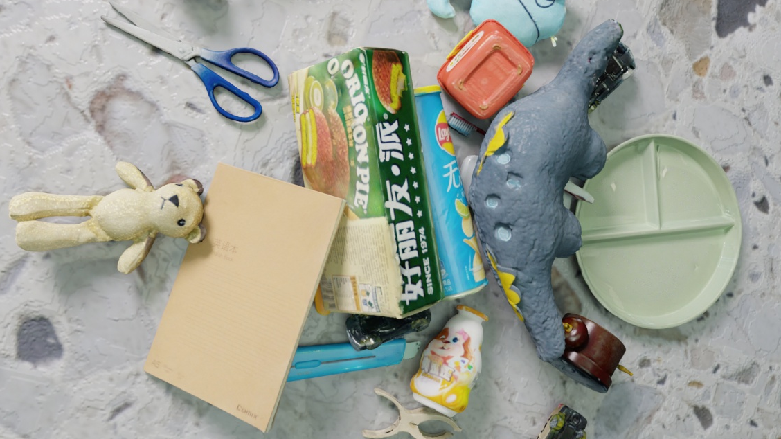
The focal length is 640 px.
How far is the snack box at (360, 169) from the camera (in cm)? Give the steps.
Edge pixels: (348, 51), (380, 316)
True size across the line of sight ≈ 25.3 cm
Size in the image = √((380 - 348)² + (316 - 51)²) = 267 px
Depth = focal length · true size / size in the image = 640 · 25.3 / 267 = 60.6 cm
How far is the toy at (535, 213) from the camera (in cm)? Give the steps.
Edge pixels: (615, 20), (541, 358)
True size across the line of sight ≈ 35.0 cm
Size in the image = √((615 - 541)² + (358 - 20)²) = 346 px
Depth = focal length · true size / size in the image = 640 · 35.0 / 346 = 64.7 cm
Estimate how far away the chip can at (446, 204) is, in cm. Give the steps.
Edge pixels: (425, 86), (466, 296)
True size across the line of sight ≈ 21.8 cm
Size in the image = √((466 - 425)² + (296 - 86)²) = 214 px
Depth = focal length · true size / size in the image = 640 · 21.8 / 214 = 65.2 cm
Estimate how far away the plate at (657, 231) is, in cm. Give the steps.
Edge pixels: (655, 133), (655, 328)
True size across the line of sight ≈ 23.1 cm
Size in the image = 328 - 133 = 195 px
Depth = focal length · true size / size in the image = 640 · 23.1 / 195 = 75.8 cm
